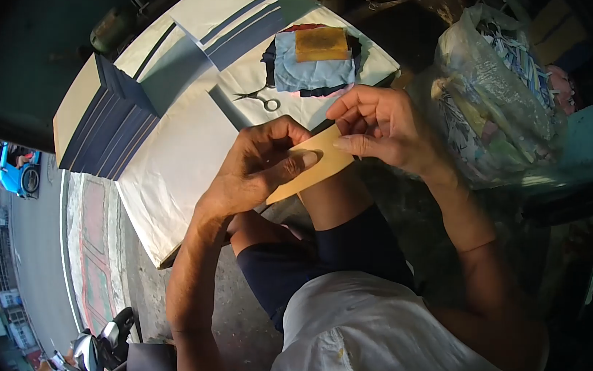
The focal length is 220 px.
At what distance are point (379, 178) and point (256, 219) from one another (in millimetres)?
633

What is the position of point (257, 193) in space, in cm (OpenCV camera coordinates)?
(-3.7, 0.7, 21.0)

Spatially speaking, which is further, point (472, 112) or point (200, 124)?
point (472, 112)

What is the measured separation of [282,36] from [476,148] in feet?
2.298

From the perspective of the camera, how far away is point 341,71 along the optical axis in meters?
0.336

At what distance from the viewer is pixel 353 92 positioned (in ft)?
0.704

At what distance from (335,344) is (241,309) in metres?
1.016

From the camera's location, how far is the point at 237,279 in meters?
1.075

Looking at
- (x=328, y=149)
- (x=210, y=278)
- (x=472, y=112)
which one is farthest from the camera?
(x=472, y=112)

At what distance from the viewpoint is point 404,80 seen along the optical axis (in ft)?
3.503

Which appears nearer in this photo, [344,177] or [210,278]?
[210,278]

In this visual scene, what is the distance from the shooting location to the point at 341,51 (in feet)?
1.025

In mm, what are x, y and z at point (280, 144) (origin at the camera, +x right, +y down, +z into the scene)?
(-18, -45, 244)

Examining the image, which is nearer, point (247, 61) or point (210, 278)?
point (210, 278)

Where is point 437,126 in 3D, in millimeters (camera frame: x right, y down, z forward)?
(524, -224, 691)

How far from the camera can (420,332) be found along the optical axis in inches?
7.10

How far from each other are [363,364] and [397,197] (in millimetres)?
985

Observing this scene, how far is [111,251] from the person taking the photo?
166.2 centimetres

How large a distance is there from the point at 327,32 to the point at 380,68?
0.113m

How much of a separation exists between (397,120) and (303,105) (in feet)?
0.604

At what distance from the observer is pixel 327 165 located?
0.773ft

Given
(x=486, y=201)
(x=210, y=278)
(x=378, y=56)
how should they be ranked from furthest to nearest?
(x=486, y=201), (x=378, y=56), (x=210, y=278)

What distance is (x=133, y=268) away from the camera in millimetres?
1259
